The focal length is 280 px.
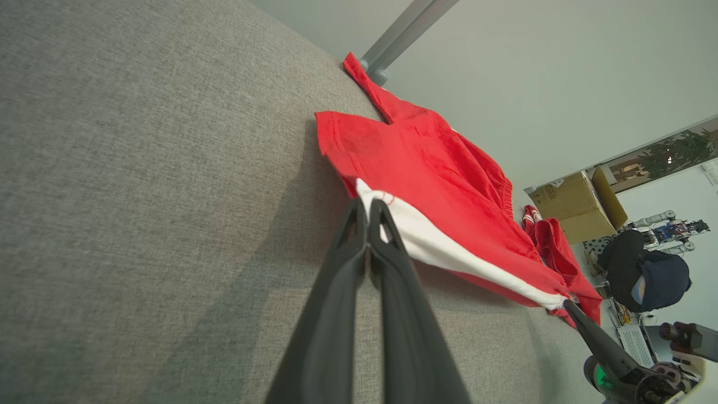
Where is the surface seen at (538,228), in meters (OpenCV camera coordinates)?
(0.262, 0.050, 0.395)

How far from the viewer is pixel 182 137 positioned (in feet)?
0.434

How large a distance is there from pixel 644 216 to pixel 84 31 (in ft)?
11.305

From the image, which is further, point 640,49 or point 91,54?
point 640,49

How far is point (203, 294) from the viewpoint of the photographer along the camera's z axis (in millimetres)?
113

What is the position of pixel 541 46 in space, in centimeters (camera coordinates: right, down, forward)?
(37.9, -30.7, 55.5)

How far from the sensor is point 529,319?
306 millimetres

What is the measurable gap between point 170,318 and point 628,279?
260.7cm

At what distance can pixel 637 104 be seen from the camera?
677 mm

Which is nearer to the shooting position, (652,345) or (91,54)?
(91,54)

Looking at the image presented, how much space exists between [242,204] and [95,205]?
5.6 centimetres

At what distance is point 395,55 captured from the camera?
22.33 inches

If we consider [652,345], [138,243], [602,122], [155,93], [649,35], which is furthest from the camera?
[652,345]

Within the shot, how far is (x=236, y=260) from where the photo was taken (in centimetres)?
12.7

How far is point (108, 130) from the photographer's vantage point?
11.3 cm

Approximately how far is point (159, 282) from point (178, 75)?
10.7 centimetres

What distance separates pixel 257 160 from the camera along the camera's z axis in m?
0.155

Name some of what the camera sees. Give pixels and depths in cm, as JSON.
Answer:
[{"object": "cardboard box", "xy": [578, 204], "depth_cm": 97.1}, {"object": "seated person", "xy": [645, 269], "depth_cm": 170.7}]
